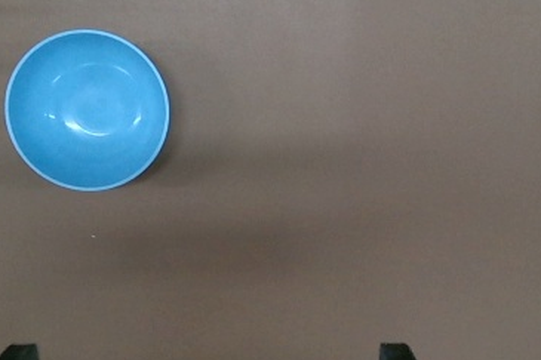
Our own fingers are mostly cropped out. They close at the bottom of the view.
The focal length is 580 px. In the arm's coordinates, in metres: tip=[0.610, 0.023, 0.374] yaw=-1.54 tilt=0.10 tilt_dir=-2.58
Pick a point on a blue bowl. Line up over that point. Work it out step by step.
Blue bowl: pixel (86, 95)
Spot straight below the gripper: (216, 136)
Offset right in the image ~ -0.116 m
Offset up in the image ~ 0.042 m
Image right, in the arm's axes = (cos(yaw), sin(yaw)) = (cos(-1.54), sin(-1.54)) = (0.031, -1.000)
Image up, in the arm's axes = (-sin(yaw), cos(yaw)) = (1.000, 0.031)
Move = offset right * image right + offset up * image up = -0.116 * (0.031, -1.000) + 0.042 * (1.000, 0.031) = (0.038, 0.117) m
New position = tip + move = (0.610, 0.023) + (0.038, 0.117) = (0.648, 0.140) m
Distance to move = sqrt(0.038**2 + 0.117**2) = 0.123 m
Lined up already (within 0.02 m)? 0.123 >= 0.02, so no
